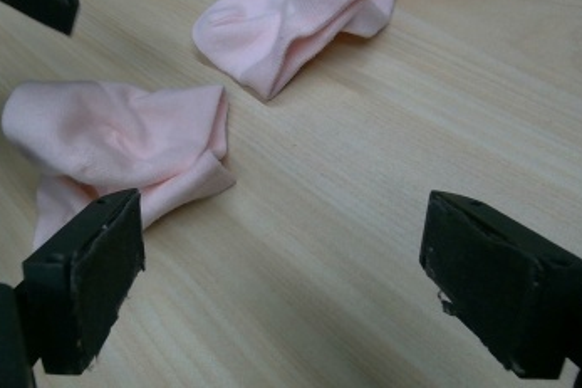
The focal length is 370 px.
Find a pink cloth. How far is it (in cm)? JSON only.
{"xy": [113, 138], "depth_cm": 15.1}
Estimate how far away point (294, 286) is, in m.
0.134
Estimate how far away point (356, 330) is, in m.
0.124
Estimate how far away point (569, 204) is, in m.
0.125
